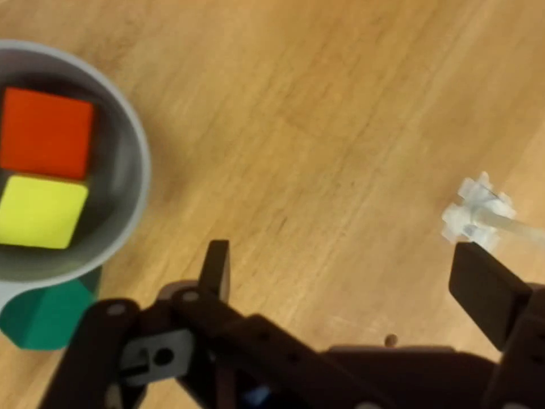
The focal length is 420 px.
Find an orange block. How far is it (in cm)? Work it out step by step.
Position in the image: (47, 120)
Endpoints: (40, 174), (50, 95)
Size in pixels = sqrt((50 - 40)^2 + (174 - 95)^2) = 80 px
Physical size ≈ 3.2 cm
Depth = focal length * physical size / size in pixels = 420 * 3.2 / 80 = 16.8 cm
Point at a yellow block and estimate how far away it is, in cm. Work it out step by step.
Position in the image: (42, 202)
Endpoints: (33, 246), (42, 177)
Size in pixels = sqrt((42 - 33)^2 + (246 - 177)^2) = 70 px
Physical size ≈ 2.8 cm
Depth = focal length * physical size / size in pixels = 420 * 2.8 / 70 = 16.8 cm
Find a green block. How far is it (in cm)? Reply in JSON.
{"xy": [42, 314], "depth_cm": 17.4}
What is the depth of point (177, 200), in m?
0.220
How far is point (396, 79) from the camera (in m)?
0.239
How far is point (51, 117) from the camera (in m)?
0.167
